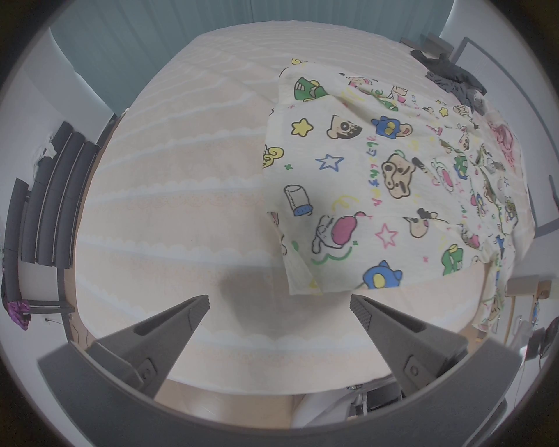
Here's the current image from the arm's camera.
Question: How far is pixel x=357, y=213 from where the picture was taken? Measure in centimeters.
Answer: 12.9

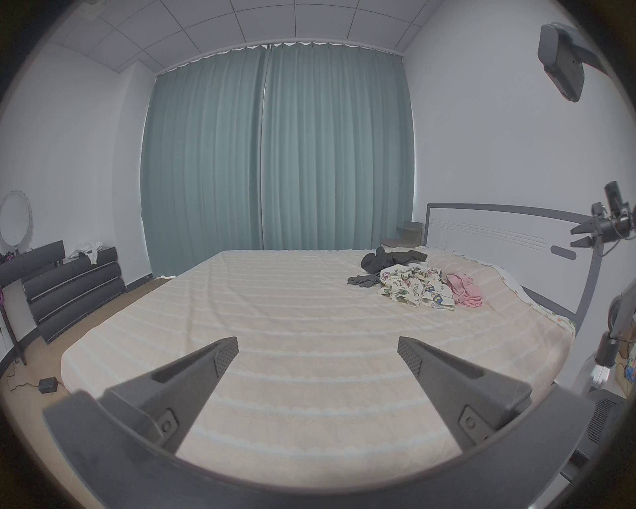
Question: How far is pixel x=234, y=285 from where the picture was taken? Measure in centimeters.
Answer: 77.8

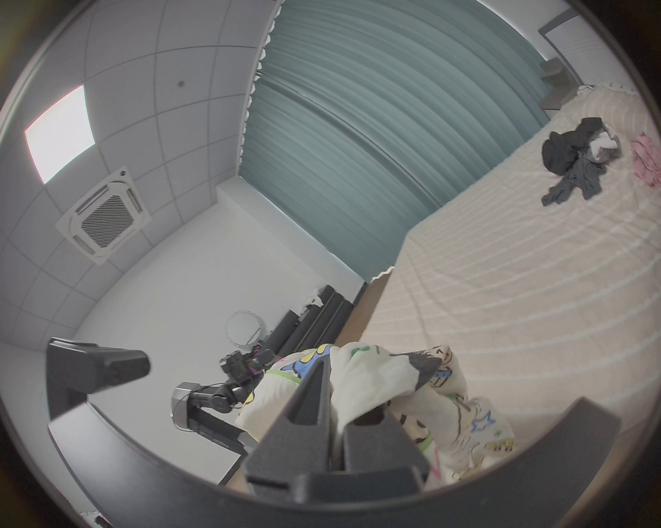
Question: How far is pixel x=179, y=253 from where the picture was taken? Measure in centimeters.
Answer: 218.7

